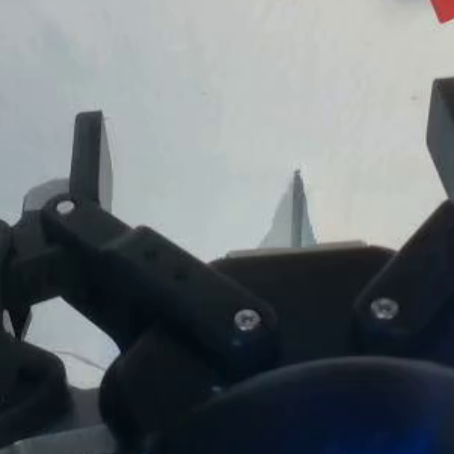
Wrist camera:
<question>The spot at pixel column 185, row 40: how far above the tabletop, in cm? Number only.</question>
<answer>0.0</answer>
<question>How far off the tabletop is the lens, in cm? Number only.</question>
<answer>52.5</answer>
